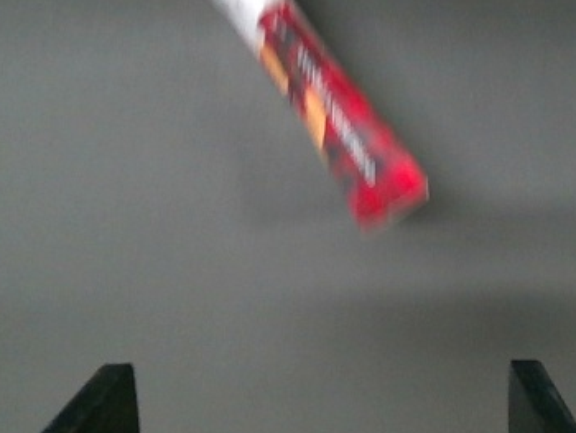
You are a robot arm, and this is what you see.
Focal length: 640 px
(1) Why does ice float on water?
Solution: Ice is less dense than liquid water.
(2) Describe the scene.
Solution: A long, slim red package with pale lettering and orange patches lies at an angle on a plain grey surface, with its whitish far end cut off by the top of the photo. The image is blurry, and two dark gripper fingers show at the bottom corners. Nothing else is on the surface.
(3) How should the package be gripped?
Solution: Gently, across its narrow sides
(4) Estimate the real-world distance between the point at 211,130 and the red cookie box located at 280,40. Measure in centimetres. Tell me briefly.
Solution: Approximately 11.4 cm.
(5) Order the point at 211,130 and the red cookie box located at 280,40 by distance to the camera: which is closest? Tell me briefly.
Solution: Should be the red cookie box located at 280,40.
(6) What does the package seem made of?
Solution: Probably thin cardboard
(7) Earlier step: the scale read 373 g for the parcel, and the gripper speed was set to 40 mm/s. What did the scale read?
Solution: 373 g
